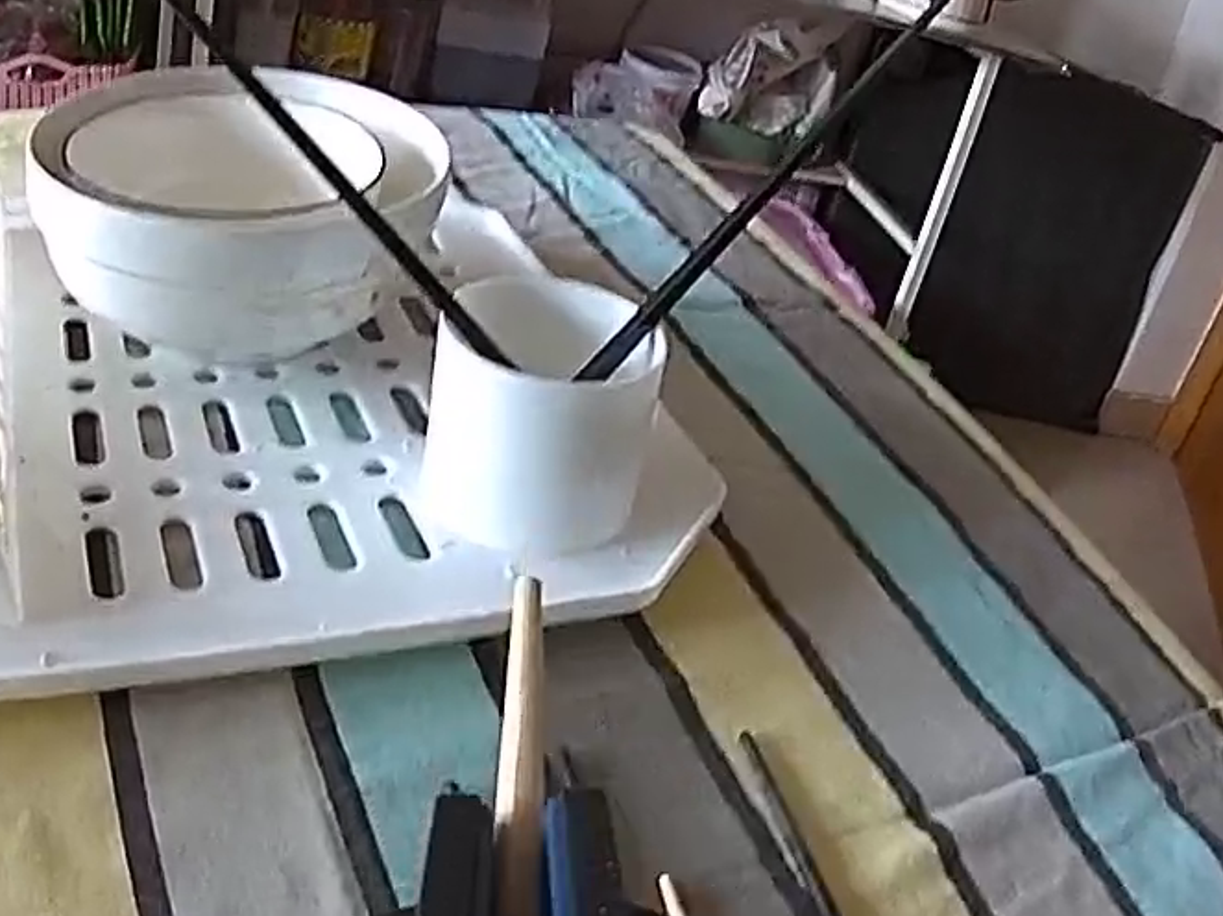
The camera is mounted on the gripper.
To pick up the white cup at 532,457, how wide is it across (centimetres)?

Best guess: 6.6 centimetres.

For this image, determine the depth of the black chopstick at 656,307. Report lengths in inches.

13.3 inches.

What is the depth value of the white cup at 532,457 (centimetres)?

About 32.0 centimetres from the camera.

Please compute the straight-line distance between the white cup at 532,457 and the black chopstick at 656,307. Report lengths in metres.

My estimate is 0.062 metres.

